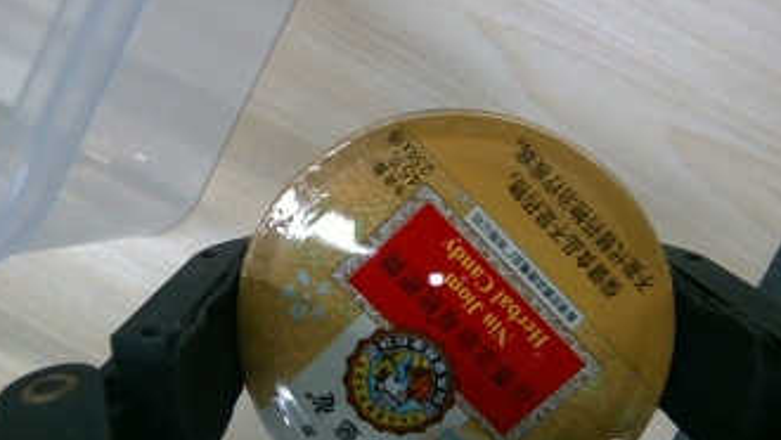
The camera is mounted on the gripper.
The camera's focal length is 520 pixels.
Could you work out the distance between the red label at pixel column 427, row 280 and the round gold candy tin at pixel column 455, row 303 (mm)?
6 mm
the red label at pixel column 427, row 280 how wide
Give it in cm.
1.4 cm
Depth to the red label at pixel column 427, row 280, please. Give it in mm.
77 mm
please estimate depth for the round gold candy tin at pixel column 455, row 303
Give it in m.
0.078 m
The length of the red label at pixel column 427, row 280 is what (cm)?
3.4 cm
